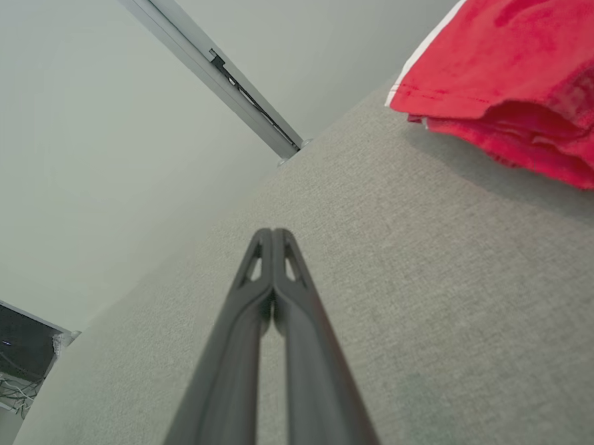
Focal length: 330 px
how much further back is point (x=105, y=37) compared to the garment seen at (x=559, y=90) Something like 420 millimeters.
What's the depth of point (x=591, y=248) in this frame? Depth: 145 millimeters.
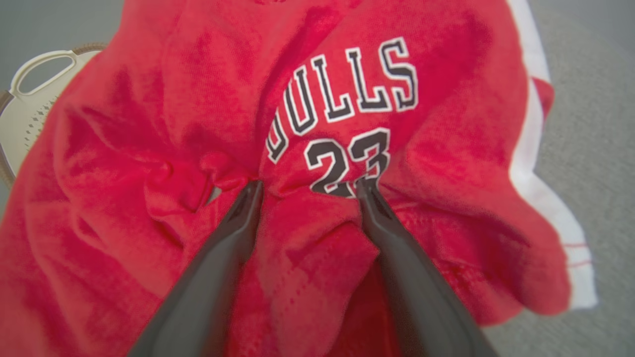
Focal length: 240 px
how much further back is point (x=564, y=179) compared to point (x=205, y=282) Something like 41 millimeters.
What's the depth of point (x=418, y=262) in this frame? Depth: 66 millimeters.
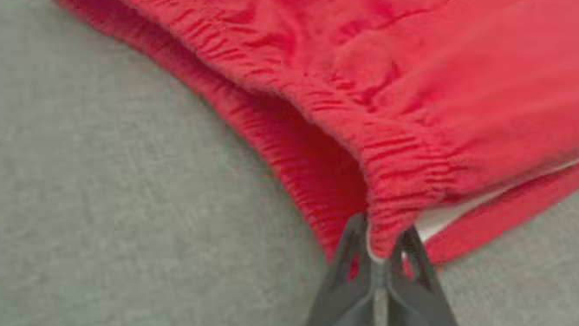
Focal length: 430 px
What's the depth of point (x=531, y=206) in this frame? Depth: 150 millimeters.
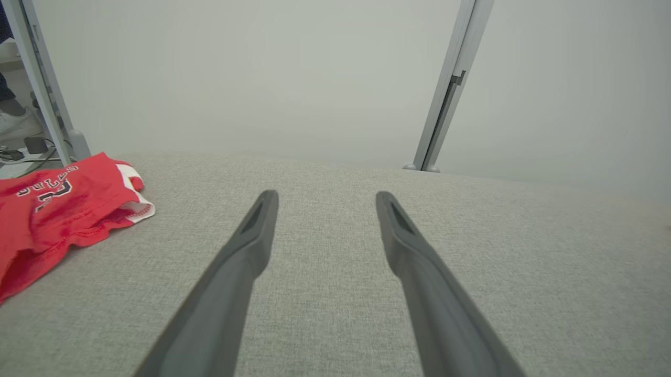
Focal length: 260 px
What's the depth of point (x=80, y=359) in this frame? Depth: 149 millimeters.
